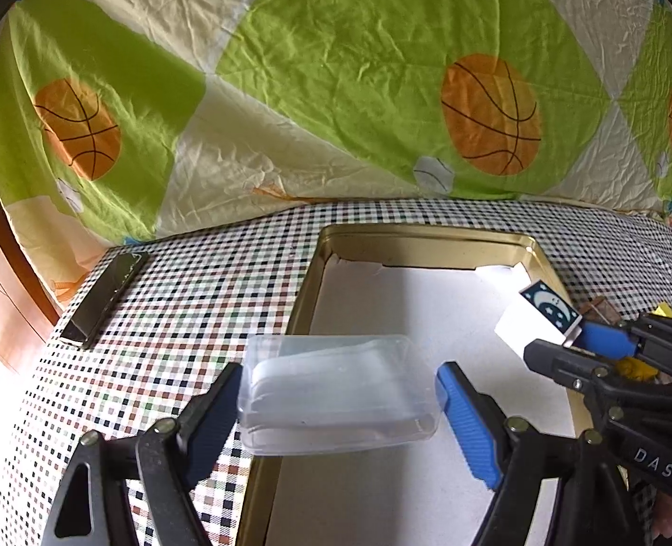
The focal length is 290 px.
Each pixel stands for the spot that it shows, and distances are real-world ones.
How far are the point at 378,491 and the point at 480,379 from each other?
10.3 centimetres

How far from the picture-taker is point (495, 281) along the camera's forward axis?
0.24m

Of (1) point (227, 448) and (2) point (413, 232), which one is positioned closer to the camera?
(1) point (227, 448)

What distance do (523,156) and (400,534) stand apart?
414 mm

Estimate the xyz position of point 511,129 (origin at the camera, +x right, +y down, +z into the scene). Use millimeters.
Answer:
(215, -181, 278)

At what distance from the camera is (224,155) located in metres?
0.30

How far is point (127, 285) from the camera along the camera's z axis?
293 mm

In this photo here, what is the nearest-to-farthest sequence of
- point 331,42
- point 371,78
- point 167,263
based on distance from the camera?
point 331,42
point 371,78
point 167,263

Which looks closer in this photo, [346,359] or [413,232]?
[346,359]

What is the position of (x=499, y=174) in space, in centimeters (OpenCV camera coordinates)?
(21.7, -13.4, 32.9)

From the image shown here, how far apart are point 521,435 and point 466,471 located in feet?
0.32

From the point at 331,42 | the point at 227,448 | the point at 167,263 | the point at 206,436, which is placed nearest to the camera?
the point at 206,436

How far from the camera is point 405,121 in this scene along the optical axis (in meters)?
0.28

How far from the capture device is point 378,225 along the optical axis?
256 mm

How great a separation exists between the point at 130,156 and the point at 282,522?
390 mm

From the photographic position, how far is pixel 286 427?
0.286ft

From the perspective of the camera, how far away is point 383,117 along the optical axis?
0.28 metres

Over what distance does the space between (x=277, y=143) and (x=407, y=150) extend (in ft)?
0.50

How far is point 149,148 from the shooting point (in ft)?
0.89

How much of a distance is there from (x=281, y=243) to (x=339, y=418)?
0.26 m

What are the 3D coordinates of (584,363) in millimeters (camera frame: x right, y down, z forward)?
(113, 39, 91)

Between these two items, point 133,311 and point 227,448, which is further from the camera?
point 133,311

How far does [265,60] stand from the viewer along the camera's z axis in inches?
8.98
